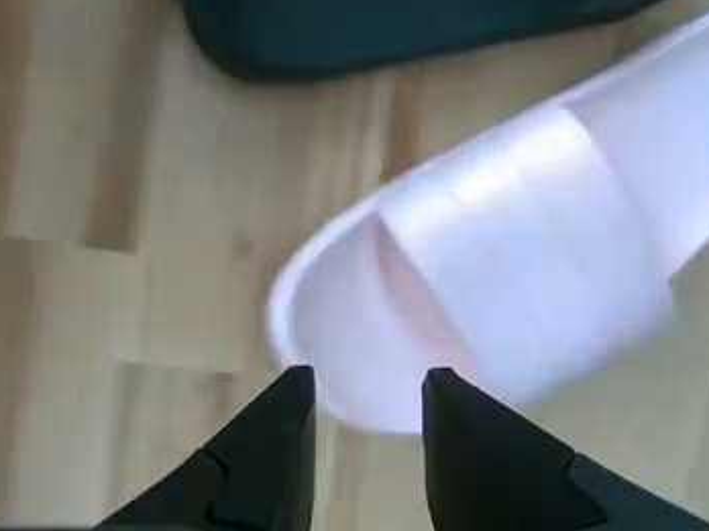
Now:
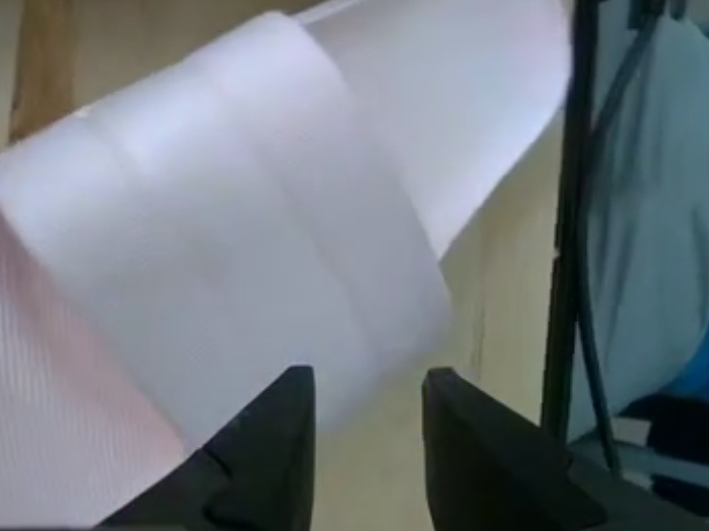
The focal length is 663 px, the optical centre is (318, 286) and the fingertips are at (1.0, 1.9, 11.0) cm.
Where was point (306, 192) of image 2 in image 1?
[566, 223]
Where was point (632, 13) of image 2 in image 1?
out of view
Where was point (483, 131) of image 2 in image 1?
out of view
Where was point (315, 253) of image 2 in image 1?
[573, 260]
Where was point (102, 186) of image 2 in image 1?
[444, 212]
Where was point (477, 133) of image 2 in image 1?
out of view
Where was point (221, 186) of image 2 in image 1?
[515, 214]
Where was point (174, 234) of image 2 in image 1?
[484, 243]
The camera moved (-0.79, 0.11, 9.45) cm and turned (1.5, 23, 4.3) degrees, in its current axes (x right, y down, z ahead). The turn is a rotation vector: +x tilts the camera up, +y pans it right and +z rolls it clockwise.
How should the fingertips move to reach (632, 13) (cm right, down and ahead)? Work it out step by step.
Match in image 1: out of view, so can't triangulate
Depth ≈ 29.2 cm
Right of the camera ≈ 14.0 cm
Down from the camera ≈ -12.2 cm
From the fingertips = (right, down, depth) - fingertips = (14.0, -12.2, 29.2) - (1.0, 1.9, 11.0) = (13.0, -14.1, 18.2) cm
Between the fingers? no
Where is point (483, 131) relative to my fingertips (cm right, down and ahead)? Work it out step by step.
Match in image 1: out of view, so can't triangulate
Depth ≈ 22.3 cm
Right of the camera = (x - centre x) × depth / focal length = (483 - 318) × 22.3 / 663 = 5.5 cm
Down from the camera = (y - centre y) × depth / focal length = (131 - 286) × 22.3 / 663 = -5.2 cm
From the fingertips = (right, down, depth) - fingertips = (5.5, -5.2, 22.3) - (1.0, 1.9, 11.0) = (4.5, -7.1, 11.3) cm
Between the fingers? no
